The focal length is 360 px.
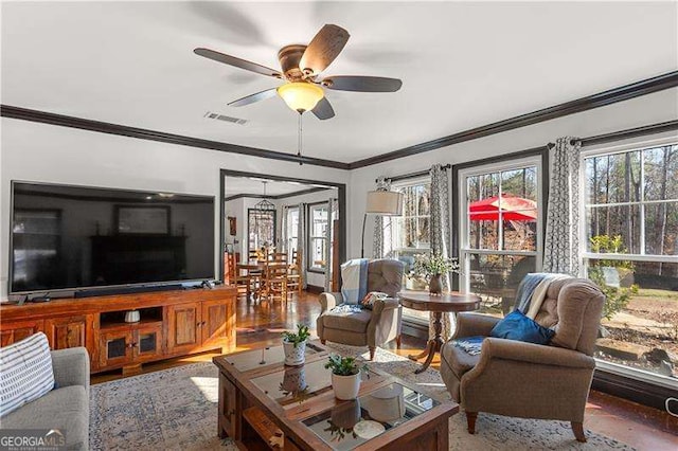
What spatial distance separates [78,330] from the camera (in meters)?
3.20

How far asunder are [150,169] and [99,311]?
1646 mm

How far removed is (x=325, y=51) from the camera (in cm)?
183

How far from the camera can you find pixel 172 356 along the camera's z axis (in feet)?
12.0

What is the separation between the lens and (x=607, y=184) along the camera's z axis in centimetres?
315

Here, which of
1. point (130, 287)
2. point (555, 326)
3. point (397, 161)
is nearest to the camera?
point (555, 326)

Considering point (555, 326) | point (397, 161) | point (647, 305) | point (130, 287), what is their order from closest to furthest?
1. point (555, 326)
2. point (647, 305)
3. point (130, 287)
4. point (397, 161)

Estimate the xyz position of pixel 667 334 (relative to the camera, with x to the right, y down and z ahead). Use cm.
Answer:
(260, 86, 280)

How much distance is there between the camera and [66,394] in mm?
1919

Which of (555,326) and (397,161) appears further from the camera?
(397,161)

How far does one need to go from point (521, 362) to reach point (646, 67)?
229 centimetres

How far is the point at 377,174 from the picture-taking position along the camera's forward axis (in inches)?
212

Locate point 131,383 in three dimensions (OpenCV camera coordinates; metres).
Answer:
(-1.84, 1.41, 3.15)

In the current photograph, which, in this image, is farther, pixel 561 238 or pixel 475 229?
pixel 475 229

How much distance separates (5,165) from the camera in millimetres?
3344

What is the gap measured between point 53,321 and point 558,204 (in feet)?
15.1

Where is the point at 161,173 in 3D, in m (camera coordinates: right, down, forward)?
(-2.07, -0.61, 4.15)

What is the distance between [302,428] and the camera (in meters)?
1.61

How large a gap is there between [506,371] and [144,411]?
2.60 metres

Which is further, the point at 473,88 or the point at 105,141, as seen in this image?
the point at 105,141

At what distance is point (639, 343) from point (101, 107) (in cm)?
518

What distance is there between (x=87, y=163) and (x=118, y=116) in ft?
2.06

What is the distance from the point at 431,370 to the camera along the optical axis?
345 centimetres
